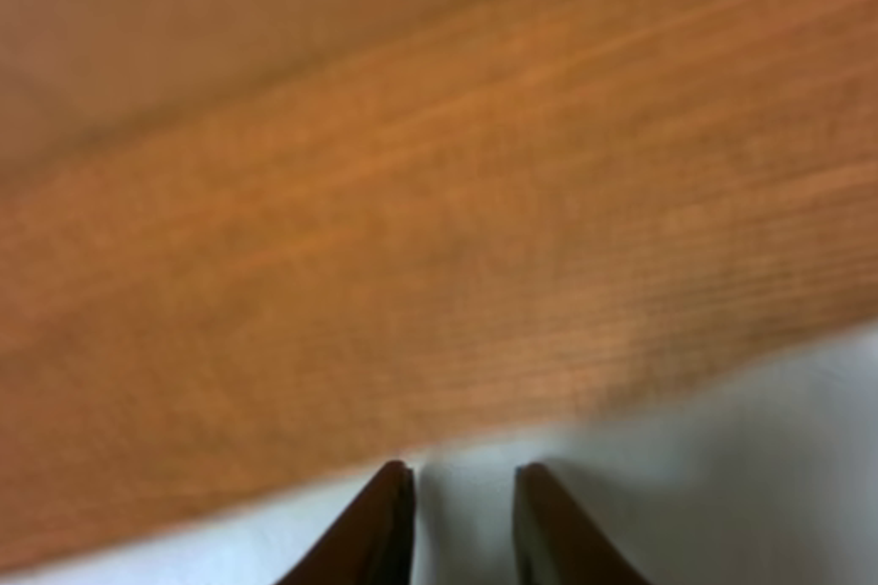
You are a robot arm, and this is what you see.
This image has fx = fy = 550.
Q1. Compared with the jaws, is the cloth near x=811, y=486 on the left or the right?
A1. My answer: right.

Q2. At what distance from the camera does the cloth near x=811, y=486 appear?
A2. That's 97 millimeters.

